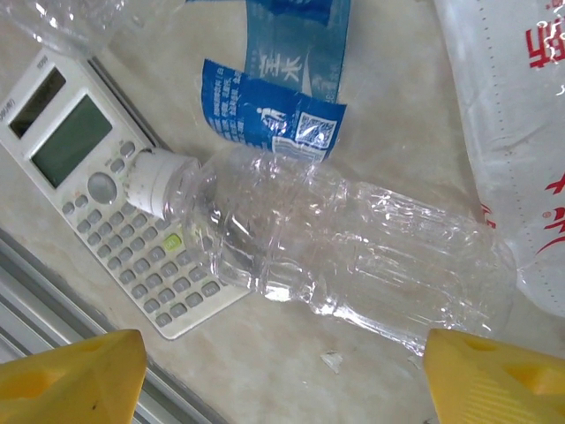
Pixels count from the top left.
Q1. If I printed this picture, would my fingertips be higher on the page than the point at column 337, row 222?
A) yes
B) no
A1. B

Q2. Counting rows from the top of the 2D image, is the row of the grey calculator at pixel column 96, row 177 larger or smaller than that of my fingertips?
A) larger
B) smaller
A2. B

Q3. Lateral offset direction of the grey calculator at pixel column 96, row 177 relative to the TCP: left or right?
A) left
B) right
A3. A

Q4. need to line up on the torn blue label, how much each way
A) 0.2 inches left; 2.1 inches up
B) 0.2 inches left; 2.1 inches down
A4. A

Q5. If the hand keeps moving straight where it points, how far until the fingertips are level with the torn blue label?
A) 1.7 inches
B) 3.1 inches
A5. A

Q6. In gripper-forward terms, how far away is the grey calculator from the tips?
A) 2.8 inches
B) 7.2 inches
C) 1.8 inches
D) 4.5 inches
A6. D

